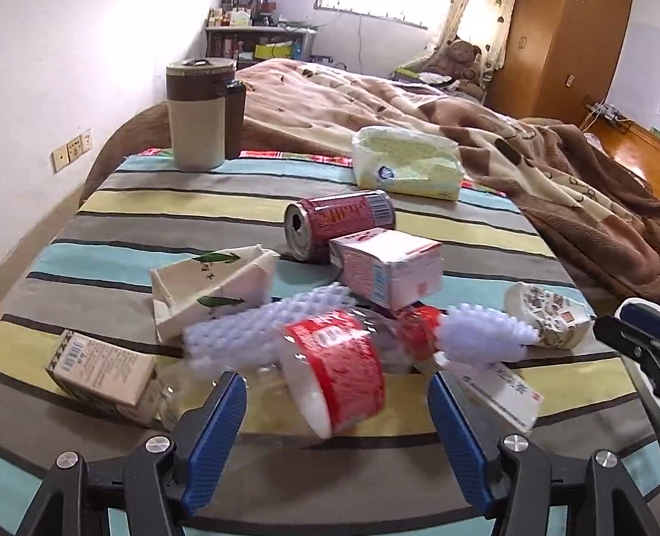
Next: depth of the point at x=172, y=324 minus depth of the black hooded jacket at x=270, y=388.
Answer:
not in the image
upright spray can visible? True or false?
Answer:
false
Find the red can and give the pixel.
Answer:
x=338, y=222
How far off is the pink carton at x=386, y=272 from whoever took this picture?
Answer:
20.6 cm
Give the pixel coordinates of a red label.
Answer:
x=338, y=376
